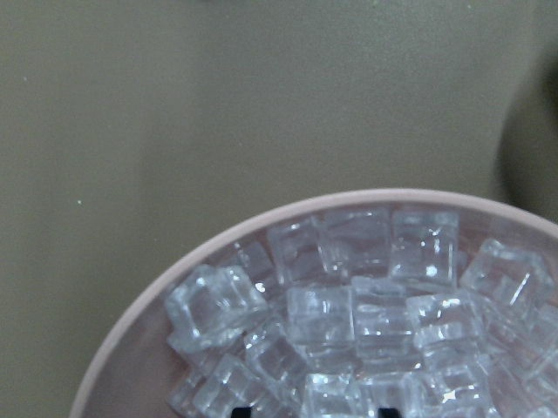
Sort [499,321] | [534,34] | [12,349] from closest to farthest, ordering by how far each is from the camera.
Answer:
[499,321] < [534,34] < [12,349]

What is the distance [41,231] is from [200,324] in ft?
0.405

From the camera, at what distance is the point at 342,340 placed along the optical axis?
0.148 meters

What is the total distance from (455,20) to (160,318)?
0.636 ft

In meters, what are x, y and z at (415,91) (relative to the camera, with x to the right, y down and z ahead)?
(0.068, -0.059, 0.203)

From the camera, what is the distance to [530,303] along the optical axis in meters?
0.143

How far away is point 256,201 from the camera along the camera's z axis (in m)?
0.211

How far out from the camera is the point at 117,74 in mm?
206

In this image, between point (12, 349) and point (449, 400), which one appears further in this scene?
point (12, 349)

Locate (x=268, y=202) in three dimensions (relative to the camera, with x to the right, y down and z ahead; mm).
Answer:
(-6, -3, 210)

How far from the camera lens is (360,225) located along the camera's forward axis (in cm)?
14.9

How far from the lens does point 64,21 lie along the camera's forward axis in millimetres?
204

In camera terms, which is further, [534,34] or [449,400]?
[534,34]

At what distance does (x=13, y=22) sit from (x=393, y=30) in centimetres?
19.3

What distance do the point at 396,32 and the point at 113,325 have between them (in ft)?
0.698

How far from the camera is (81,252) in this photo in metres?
0.215

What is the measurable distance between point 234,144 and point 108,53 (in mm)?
79

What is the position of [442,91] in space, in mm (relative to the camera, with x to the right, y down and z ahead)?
(82, -59, 203)

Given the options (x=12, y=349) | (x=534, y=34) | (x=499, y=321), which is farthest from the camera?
(x=12, y=349)

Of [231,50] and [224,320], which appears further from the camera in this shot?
[231,50]

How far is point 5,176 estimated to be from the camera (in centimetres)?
21.2

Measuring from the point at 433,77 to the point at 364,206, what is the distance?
0.329 feet

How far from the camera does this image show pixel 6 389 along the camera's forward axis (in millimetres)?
224
